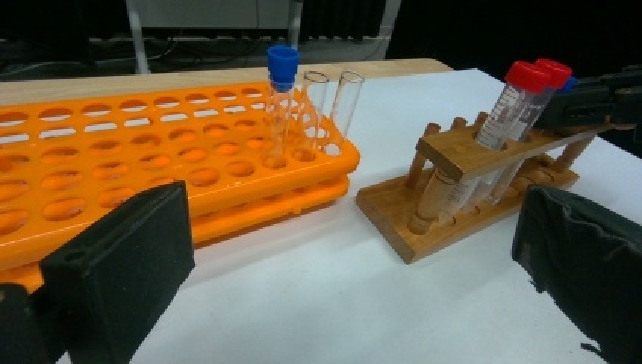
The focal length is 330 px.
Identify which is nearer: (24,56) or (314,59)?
(24,56)

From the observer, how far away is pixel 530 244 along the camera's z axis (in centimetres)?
7.9

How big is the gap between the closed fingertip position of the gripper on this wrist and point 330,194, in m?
0.129

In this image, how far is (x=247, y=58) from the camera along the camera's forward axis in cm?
194.7

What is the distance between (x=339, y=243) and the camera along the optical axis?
23.5 cm

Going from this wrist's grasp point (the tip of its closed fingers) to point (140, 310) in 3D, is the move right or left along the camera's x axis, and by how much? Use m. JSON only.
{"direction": "left", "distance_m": 0.046}

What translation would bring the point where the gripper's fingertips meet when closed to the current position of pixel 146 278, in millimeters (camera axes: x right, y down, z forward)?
(-45, 12, -47)

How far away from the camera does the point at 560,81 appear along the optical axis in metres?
0.194

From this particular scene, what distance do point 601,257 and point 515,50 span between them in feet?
3.893

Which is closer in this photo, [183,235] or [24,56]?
[183,235]

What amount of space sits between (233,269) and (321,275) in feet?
0.182

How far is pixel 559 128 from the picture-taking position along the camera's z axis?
24.1cm

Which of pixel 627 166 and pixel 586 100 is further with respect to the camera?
pixel 627 166

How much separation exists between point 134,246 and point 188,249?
0.020 m

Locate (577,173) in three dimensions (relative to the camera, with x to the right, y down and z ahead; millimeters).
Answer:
(290, -10, 369)

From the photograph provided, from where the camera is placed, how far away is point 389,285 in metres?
0.215

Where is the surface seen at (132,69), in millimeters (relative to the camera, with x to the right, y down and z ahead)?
(-952, -573, 1647)

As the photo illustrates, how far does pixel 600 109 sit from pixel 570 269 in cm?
19.6

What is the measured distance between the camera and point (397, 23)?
1.447 meters

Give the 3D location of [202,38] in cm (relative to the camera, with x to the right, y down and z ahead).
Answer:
(-73.4, -88.9, 202.0)

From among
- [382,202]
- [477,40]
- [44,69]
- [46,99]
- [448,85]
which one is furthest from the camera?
[44,69]

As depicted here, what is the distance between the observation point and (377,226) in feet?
0.818

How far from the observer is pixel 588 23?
2.761 ft

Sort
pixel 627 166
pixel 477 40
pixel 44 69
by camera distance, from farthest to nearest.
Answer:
pixel 44 69, pixel 477 40, pixel 627 166

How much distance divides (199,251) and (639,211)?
41.9cm

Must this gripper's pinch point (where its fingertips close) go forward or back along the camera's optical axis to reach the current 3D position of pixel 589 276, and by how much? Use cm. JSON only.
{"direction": "back", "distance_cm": 4.9}

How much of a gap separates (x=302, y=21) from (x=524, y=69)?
7.463ft
